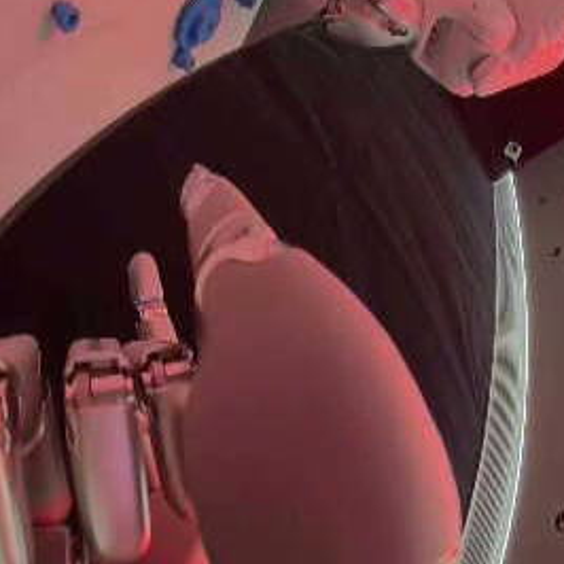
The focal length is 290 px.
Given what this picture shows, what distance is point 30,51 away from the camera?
0.103m

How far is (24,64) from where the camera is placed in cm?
10.4

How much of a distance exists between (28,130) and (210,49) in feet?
0.825

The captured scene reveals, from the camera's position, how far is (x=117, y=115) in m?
0.247

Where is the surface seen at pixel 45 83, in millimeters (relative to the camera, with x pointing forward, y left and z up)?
(131, 150, 113)

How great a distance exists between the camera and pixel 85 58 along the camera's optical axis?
0.500ft

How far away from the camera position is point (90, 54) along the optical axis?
0.154 m

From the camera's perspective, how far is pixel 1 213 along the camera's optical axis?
0.533 feet

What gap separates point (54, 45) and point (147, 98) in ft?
0.550

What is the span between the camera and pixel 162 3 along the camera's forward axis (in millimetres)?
186

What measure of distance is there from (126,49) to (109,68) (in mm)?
20

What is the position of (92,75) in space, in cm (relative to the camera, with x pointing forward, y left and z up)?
(17.3, 14.2, 13.7)

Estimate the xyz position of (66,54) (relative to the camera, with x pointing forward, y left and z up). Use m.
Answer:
(0.132, 0.133, 0.127)

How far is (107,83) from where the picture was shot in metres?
0.198

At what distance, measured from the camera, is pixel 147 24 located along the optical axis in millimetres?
190
